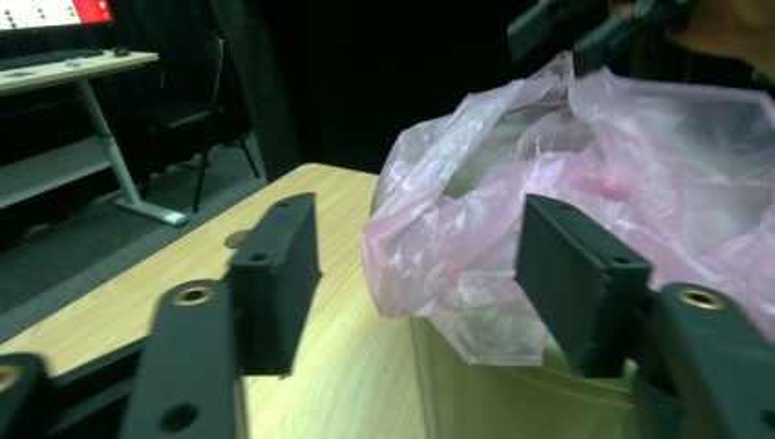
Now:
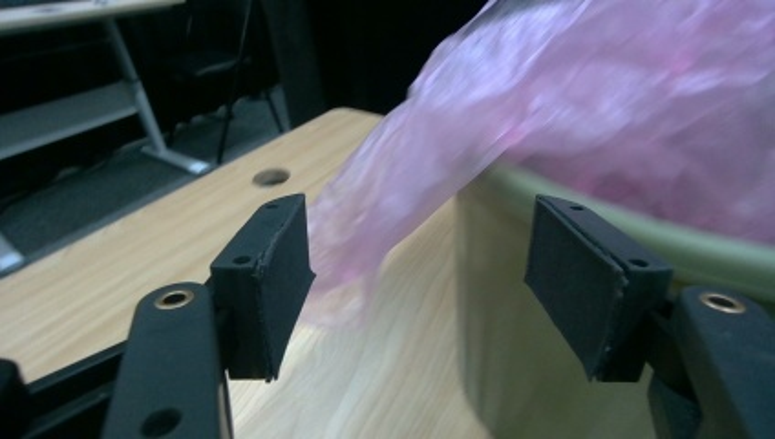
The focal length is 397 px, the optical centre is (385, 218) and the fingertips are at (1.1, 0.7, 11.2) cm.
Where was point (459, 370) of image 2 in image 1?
[423, 430]
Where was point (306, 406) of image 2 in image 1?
out of view
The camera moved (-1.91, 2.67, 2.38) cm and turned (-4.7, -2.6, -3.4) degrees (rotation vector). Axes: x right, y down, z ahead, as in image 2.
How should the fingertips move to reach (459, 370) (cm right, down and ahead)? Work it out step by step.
Same point in image 1: (423, 430)
Lens distortion: small
Corrected for the turn = (423, 430) rotated by (4.7, 2.6, 3.4) degrees = (428, 393)
Disparity in x = 428 - 459 = -31 px
Pixels from centre = 428 - 385 = 43 px
Depth = (focal length * move right - pixels from centre * move ahead) / disparity = (397 * (-1.91) - 43 * 2.38) / (-31) = (-758.27 - 102.34) / (-31) = -860.61 / (-31) = 27.8 cm
Right of the camera = (x - centre x) * depth / focal length = (459 - 385) * 27.8 / 397 = 5.2 cm
Down from the camera = (y - centre y) * depth / focal length = (370 - 218) * 27.8 / 397 = 10.6 cm
From the fingertips = (right, down, depth) - fingertips = (5.2, 10.6, 27.8) - (1.1, 0.7, 11.2) = (4.1, 9.9, 16.6) cm
Between the fingers? no
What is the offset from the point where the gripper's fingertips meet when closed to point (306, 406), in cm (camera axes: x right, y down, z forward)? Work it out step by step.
Same point in image 1: out of view, so can't triangulate
Depth ~ 27.2 cm
Right of the camera = (x - centre x) * depth / focal length = (306 - 385) * 27.2 / 397 = -5.4 cm
Down from the camera = (y - centre y) * depth / focal length = (406 - 218) * 27.2 / 397 = 12.9 cm
From the fingertips = (right, down, depth) - fingertips = (-5.4, 12.9, 27.2) - (1.1, 0.7, 11.2) = (-6.5, 12.2, 16.0) cm
Between the fingers? no
